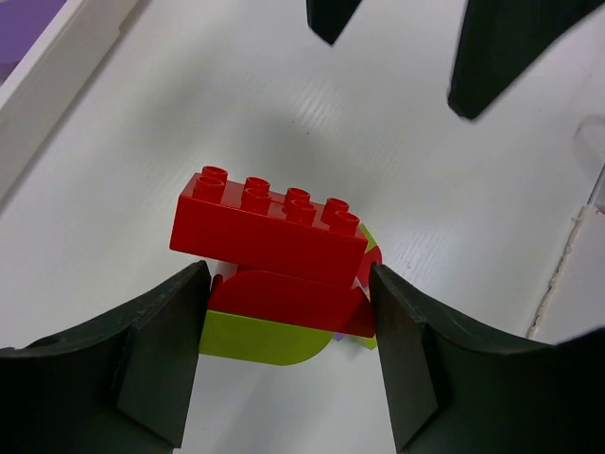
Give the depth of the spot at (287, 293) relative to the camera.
127 millimeters.

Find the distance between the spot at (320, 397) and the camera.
274 millimeters.

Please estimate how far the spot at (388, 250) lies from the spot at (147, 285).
184 millimeters.

